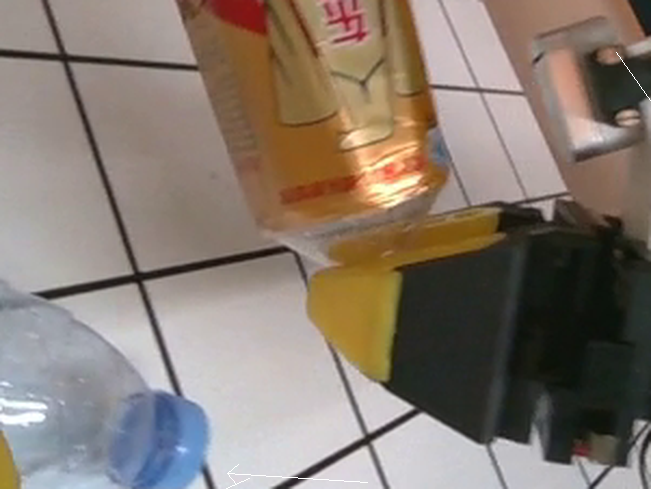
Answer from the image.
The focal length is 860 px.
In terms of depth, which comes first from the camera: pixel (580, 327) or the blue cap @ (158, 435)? pixel (580, 327)
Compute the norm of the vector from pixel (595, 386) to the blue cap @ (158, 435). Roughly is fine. 5 inches
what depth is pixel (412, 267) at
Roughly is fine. 9 inches
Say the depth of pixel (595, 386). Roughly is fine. 9 inches
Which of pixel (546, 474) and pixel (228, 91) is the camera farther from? pixel (546, 474)
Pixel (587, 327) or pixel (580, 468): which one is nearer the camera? pixel (587, 327)
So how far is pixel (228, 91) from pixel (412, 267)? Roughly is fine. 3 inches
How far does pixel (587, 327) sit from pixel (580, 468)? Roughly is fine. 14 inches
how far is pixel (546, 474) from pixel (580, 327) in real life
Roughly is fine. 13 inches
